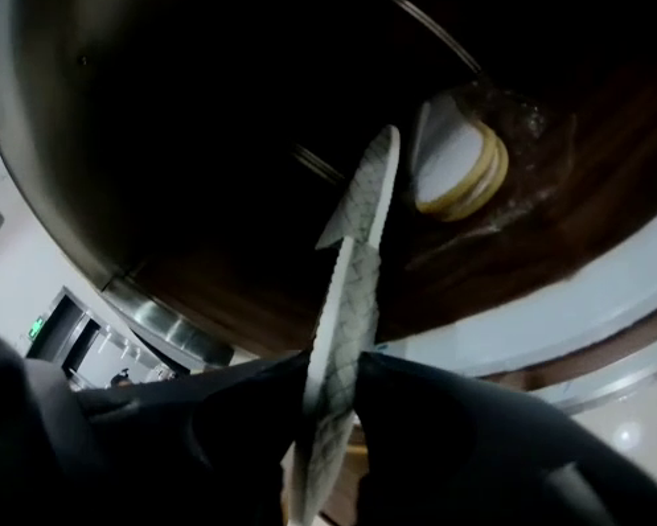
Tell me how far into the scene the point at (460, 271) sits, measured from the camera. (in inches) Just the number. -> 4.0
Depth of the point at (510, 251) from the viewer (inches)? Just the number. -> 3.1
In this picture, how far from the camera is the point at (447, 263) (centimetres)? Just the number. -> 11.5
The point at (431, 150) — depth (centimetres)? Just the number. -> 16.1
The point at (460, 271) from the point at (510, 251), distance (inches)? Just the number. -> 1.2
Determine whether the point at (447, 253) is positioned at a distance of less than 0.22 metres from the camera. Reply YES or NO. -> YES.
